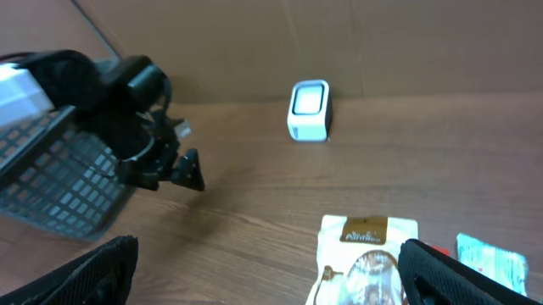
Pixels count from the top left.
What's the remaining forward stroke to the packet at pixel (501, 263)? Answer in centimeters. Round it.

Around 19 cm to go.

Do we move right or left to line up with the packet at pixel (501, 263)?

I'd say right.

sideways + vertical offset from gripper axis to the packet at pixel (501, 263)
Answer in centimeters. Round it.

Move 29 cm to the right and 20 cm down.

